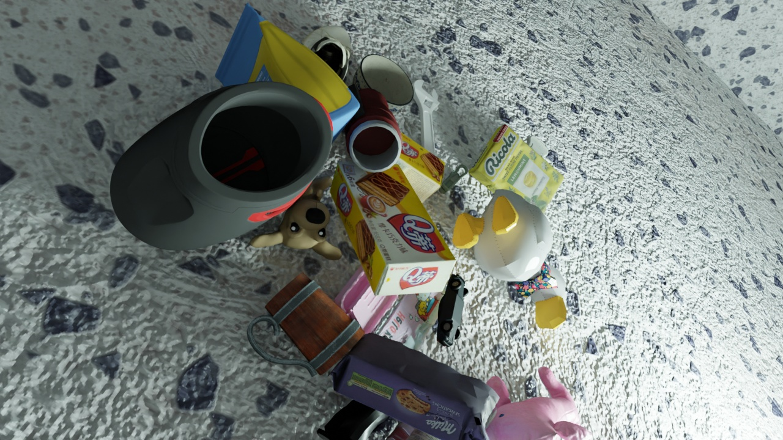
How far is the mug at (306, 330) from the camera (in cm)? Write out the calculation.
Edge pixels: (328, 296), (265, 359)
Physical span ≈ 11.3 cm
Apparent span = √((328 − 265)² + (359 − 296)²) = 89 px
Focal length ≈ 560 px
Depth = focal length × physical span / apparent span = 560 × 11.3 / 89 = 71.1 cm
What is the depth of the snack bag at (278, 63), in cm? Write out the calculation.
Edge pixels: (230, 40), (345, 124)
Physical span ≈ 20.8 cm
Apparent span = √((345 − 230)² + (124 − 40)²) = 142 px
Depth = focal length × physical span / apparent span = 560 × 20.8 / 142 = 82.0 cm
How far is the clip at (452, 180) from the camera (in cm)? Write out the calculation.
Edge pixels: (466, 166), (440, 192)
Physical span ≈ 7.0 cm
Apparent span = √((466 − 440)² + (192 − 166)²) = 37 px
Depth = focal length × physical span / apparent span = 560 × 7.0 / 37 = 105.9 cm
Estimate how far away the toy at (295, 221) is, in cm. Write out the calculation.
Edge pixels: (252, 246), (335, 246)
Physical span ≈ 11.6 cm
Apparent span = 335 − 252 = 83 px
Depth = focal length × physical span / apparent span = 560 × 11.6 / 83 = 78.3 cm
